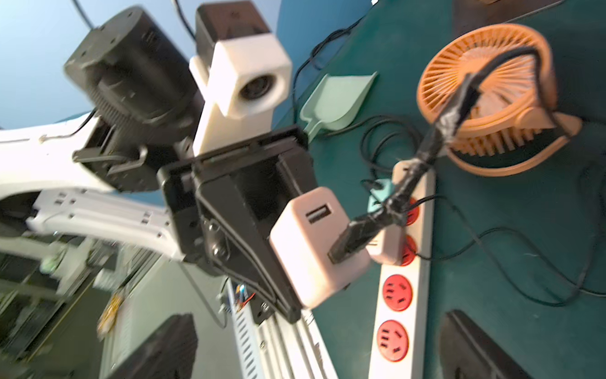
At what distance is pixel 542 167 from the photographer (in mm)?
332

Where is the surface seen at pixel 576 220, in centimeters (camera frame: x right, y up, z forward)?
(26.6, -2.7, 29.7)

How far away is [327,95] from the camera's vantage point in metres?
0.651

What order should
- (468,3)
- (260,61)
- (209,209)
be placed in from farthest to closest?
(468,3), (209,209), (260,61)

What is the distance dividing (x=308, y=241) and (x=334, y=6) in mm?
721

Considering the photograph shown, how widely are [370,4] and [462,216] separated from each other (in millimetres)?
593

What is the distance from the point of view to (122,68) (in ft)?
0.621

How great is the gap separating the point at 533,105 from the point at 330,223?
264 millimetres

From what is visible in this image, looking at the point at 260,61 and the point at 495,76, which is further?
the point at 495,76

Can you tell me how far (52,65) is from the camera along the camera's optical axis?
23.25 inches

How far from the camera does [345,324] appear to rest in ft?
1.376

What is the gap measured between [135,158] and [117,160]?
22 millimetres

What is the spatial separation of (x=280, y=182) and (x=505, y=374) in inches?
5.35

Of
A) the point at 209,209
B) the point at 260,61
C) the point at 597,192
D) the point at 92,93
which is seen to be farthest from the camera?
the point at 597,192

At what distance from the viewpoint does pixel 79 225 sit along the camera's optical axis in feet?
1.332

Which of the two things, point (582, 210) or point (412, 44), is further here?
point (412, 44)

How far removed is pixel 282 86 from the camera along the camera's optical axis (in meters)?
0.144

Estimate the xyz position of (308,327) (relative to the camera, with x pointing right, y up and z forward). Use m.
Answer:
(0.009, -0.181, 0.455)

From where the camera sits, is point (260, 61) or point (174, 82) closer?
point (260, 61)

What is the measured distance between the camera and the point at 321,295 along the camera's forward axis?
13.0 centimetres

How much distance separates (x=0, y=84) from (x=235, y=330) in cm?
62.0

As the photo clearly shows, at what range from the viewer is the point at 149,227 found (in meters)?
0.448

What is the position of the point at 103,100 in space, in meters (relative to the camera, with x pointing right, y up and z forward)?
(-0.134, 0.057, 0.205)
